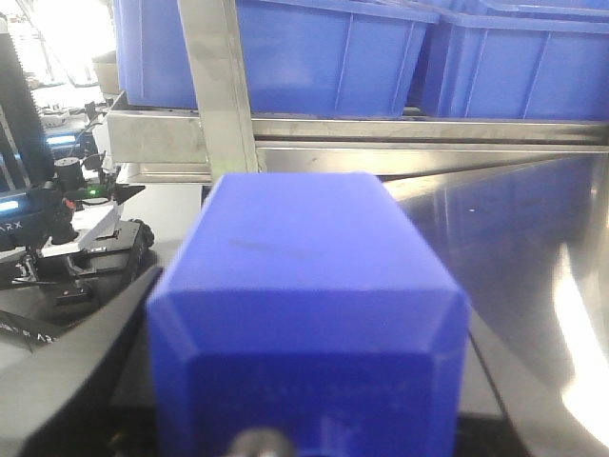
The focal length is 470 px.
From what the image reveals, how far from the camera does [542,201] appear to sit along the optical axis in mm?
599

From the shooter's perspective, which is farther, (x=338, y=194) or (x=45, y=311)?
(x=45, y=311)

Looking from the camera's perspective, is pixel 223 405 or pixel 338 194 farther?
pixel 338 194

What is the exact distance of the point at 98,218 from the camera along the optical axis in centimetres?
128.9

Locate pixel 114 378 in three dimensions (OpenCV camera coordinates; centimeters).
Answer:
(-3.1, 2.9, 8.0)

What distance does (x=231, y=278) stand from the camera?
6.8 cm

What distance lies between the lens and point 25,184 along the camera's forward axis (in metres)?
1.181

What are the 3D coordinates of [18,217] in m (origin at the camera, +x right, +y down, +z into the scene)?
(-0.668, 0.028, 1.142)

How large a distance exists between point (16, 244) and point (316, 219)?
1.301 m

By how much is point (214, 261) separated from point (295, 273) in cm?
1.3

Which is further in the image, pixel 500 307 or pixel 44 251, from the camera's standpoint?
pixel 44 251

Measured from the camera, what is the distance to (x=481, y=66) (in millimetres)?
692

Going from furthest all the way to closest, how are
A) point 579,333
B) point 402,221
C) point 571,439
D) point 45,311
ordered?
point 45,311 → point 579,333 → point 402,221 → point 571,439

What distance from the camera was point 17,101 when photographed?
112.6cm

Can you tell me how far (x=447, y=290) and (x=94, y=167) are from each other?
1.267 metres

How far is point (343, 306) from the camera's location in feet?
0.216

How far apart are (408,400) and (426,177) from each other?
2.092 ft

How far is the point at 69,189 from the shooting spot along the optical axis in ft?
3.844

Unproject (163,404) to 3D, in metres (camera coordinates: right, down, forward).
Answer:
(-0.020, 0.030, 0.071)

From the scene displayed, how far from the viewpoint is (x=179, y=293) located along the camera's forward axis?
6.5 cm

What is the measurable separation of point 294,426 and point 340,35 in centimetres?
67.5

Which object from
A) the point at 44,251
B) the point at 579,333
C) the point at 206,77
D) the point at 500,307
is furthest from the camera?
the point at 44,251
